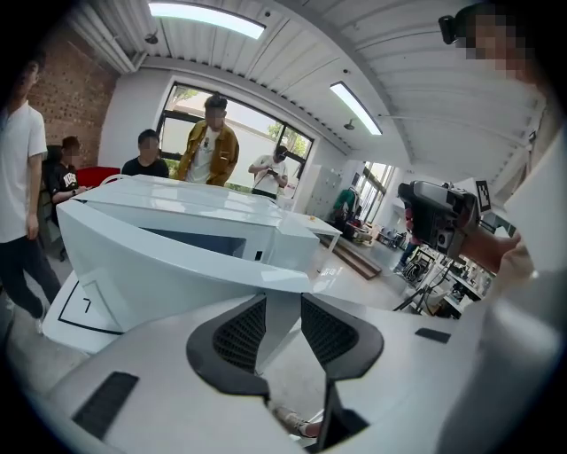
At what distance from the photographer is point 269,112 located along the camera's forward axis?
247.0 centimetres

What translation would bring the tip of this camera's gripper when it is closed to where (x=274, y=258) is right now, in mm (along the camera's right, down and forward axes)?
(-25, 2, 133)

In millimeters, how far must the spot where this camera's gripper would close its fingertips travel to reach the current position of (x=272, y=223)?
165

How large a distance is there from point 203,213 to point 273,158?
6.480 ft

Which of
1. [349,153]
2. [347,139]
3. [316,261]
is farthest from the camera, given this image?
[349,153]

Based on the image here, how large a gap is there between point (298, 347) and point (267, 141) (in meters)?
3.789

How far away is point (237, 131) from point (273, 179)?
67.44 inches

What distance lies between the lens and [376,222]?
20.646 ft

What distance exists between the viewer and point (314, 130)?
297.0cm

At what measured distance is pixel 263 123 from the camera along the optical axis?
264.5cm

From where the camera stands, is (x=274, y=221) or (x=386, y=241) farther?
(x=386, y=241)

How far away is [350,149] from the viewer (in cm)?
361.2

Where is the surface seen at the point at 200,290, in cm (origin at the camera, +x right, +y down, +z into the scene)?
(-6.5, 4.9, 9.0)

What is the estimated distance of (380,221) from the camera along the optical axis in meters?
6.216

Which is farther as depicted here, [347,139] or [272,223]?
[347,139]

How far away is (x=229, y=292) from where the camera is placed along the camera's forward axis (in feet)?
0.312

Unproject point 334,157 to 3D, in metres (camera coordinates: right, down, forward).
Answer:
(1.533, -2.140, 3.608)

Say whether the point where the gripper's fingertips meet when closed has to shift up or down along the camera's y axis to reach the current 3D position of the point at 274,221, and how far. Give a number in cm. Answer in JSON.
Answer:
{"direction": "up", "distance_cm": 6.8}

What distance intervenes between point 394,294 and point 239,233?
3.299 metres

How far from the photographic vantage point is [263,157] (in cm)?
187.7

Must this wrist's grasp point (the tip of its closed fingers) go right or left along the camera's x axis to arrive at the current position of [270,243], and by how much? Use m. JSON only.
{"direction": "left", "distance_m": 0.032}

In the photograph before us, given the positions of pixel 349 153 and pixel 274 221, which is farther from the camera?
pixel 349 153

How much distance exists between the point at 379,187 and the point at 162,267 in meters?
7.718

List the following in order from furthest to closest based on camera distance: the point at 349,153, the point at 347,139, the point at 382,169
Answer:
the point at 382,169 > the point at 349,153 > the point at 347,139

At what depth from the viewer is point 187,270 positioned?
0.082m

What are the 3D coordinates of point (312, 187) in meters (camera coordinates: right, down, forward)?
(0.728, -1.033, 3.255)

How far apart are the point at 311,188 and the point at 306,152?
3.786 feet
